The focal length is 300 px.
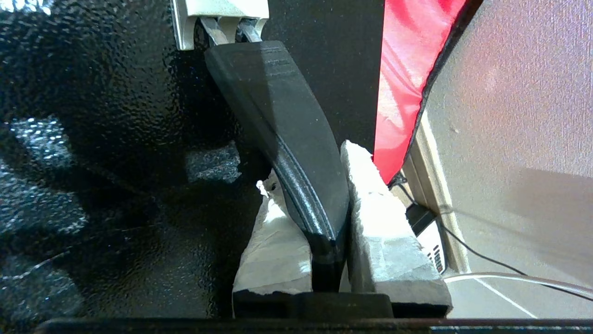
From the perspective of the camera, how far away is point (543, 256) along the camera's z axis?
1.330 ft

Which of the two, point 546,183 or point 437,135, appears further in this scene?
point 437,135

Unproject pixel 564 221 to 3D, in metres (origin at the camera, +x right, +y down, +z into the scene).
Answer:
(0.302, 0.059, 0.336)

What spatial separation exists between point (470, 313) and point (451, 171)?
36.6 cm

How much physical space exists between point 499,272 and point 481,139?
30.8 centimetres

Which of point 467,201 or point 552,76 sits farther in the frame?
point 467,201

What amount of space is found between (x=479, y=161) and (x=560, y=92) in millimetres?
138

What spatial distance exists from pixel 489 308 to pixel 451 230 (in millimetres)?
192

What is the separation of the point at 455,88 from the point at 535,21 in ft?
0.343

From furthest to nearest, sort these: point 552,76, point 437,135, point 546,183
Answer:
point 437,135 → point 546,183 → point 552,76

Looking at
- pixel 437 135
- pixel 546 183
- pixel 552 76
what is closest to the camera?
pixel 552 76

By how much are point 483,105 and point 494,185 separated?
12.8 cm

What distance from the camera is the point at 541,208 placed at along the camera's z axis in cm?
34.9

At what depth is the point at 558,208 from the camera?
33.0 centimetres

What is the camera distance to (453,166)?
42.3cm

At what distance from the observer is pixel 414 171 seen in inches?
20.10

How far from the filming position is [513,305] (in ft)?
1.862

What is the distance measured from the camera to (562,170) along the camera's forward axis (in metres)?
0.295

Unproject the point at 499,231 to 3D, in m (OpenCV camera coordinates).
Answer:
(0.300, 0.094, 0.441)

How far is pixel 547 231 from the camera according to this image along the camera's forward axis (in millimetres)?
368

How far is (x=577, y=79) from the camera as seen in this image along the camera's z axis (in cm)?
23.3

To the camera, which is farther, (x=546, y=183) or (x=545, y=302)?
(x=545, y=302)

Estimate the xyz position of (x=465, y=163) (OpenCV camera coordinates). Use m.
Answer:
(0.224, -0.007, 0.398)
